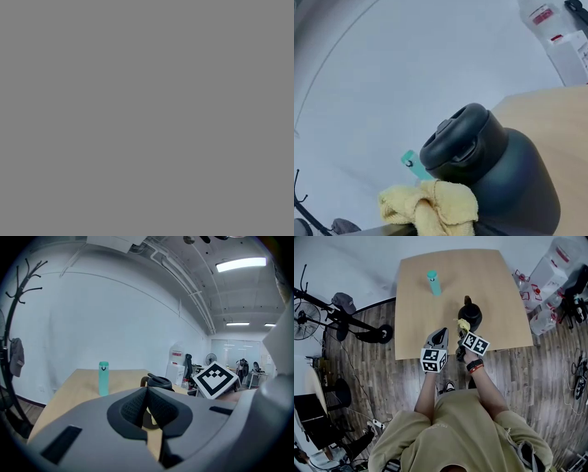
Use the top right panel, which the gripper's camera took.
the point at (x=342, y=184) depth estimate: 110.3 centimeters.
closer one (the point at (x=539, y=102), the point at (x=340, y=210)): The point at (x=539, y=102).
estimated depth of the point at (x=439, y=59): 104.1 centimeters.
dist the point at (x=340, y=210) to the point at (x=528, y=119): 215.1 centimeters.
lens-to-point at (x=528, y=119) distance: 47.3 centimeters.
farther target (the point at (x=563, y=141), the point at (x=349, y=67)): The point at (x=349, y=67).
